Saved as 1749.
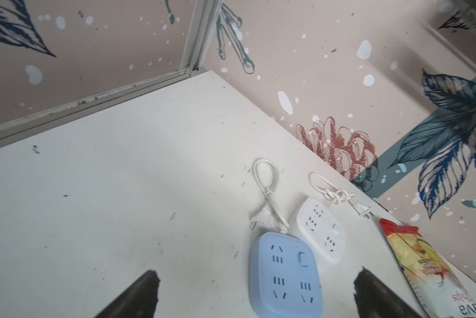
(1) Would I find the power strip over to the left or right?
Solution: right
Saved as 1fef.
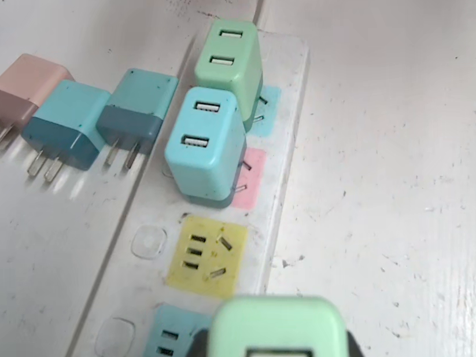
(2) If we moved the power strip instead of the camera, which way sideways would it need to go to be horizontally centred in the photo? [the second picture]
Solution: right
